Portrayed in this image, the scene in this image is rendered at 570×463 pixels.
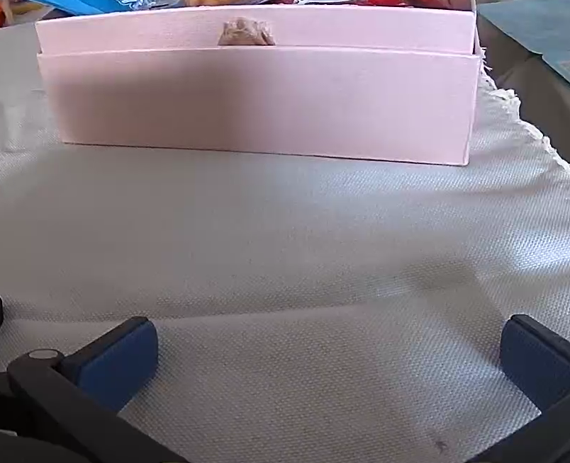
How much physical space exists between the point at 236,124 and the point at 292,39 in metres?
0.047

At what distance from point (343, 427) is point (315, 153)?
0.125 m

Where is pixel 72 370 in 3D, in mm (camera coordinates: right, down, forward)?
(-40, 26, 92)

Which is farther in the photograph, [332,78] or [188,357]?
[332,78]

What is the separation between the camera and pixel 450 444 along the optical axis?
0.126 meters

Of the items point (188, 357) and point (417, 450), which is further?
point (188, 357)

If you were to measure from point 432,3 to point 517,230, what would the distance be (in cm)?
17.1

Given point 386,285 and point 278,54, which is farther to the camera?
point 278,54

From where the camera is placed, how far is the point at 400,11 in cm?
17.9

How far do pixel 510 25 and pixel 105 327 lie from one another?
2.082ft

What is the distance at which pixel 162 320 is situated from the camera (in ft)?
0.550

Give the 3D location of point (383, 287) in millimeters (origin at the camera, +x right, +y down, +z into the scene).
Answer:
(32, 19, 170)

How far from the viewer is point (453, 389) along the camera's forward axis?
139 millimetres

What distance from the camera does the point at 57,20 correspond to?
8.38 inches

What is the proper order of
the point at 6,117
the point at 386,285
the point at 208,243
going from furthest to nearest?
the point at 6,117 → the point at 208,243 → the point at 386,285

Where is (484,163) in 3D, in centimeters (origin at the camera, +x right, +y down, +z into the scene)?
(8.5, -2.9, 21.4)

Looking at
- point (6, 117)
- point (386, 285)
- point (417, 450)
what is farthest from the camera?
point (6, 117)

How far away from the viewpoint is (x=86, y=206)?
0.708 feet

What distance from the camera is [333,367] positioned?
0.149 m

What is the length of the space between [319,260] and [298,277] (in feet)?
0.033

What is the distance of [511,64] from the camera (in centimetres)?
58.4

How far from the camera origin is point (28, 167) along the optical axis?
24.4 centimetres

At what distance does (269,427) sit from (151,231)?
96 mm
